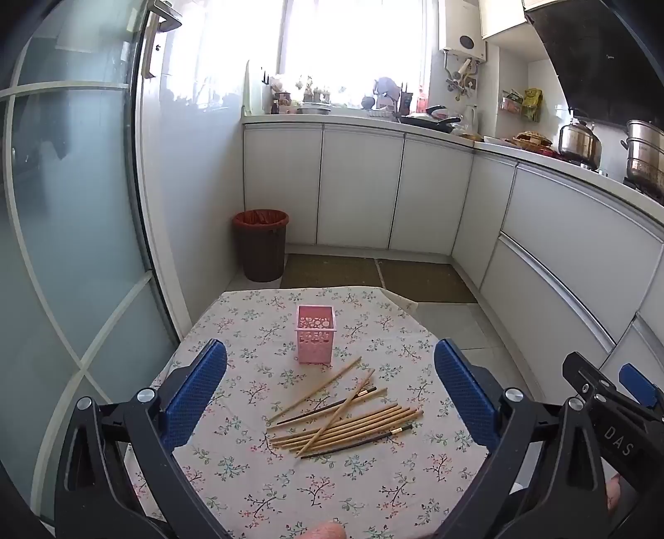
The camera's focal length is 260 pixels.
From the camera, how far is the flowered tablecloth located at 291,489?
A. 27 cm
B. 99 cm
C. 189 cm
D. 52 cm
A
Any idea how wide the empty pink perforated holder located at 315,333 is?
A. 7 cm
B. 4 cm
A
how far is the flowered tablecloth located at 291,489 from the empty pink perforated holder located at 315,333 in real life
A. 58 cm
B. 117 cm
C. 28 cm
C
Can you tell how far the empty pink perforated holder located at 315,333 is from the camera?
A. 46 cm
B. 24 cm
A
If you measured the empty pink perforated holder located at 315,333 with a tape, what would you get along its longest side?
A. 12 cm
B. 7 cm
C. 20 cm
A
